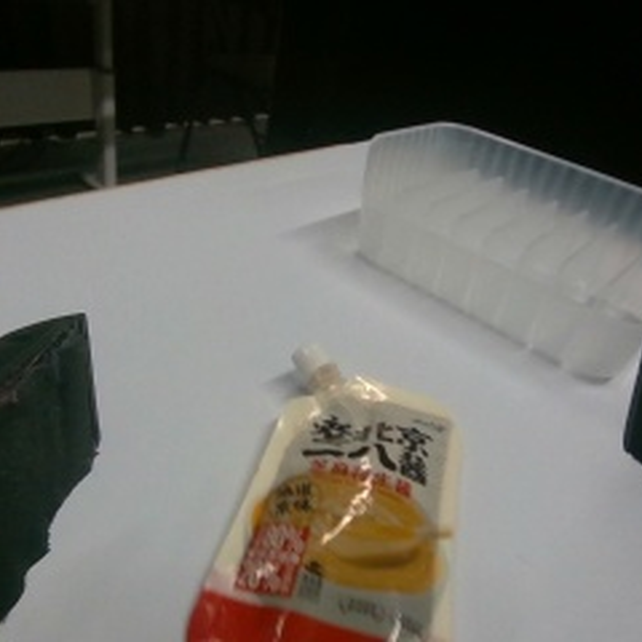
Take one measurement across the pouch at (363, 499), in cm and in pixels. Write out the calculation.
True span ≈ 9.7 cm
Endpoints: (244, 494), (455, 503)
Apparent span = sqrt((455 - 244)^2 + (503 - 494)^2) = 211 px
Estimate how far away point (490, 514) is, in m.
0.275
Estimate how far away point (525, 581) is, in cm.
24.8
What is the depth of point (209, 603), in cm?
21.1
